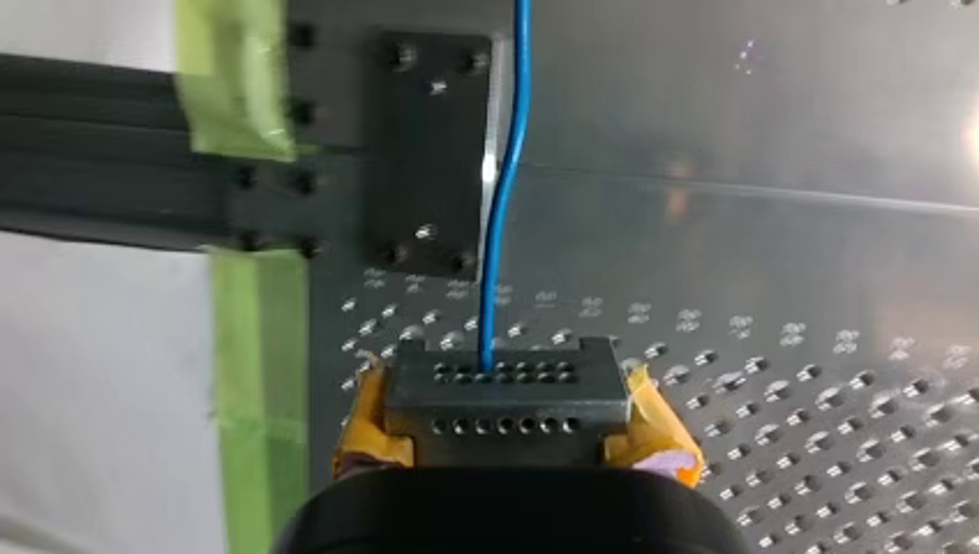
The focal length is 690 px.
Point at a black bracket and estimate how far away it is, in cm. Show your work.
Pixel: (426, 139)
Opposite edges: (414, 272), (431, 33)
Apparent size = √((431 − 414)² + (272 − 33)²) = 240 px
Physical size ≈ 9.9 cm
Distance from the camera = focal length × physical size ÷ apparent size = 690 × 9.9 ÷ 240 = 28.5 cm
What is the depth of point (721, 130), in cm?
26.3
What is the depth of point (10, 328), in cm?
38.3
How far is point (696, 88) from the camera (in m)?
0.26
